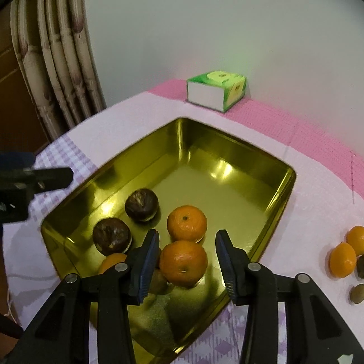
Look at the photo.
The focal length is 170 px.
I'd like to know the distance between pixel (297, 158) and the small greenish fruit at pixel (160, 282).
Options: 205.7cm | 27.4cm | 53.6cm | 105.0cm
27.4cm
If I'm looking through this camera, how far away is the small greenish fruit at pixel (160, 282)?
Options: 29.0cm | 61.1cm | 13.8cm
13.8cm
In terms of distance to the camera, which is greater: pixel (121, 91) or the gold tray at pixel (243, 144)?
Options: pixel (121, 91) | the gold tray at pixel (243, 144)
pixel (121, 91)
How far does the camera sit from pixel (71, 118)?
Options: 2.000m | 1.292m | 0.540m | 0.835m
0.835m
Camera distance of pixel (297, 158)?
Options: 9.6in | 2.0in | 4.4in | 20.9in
9.6in
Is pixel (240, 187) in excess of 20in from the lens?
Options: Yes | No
No
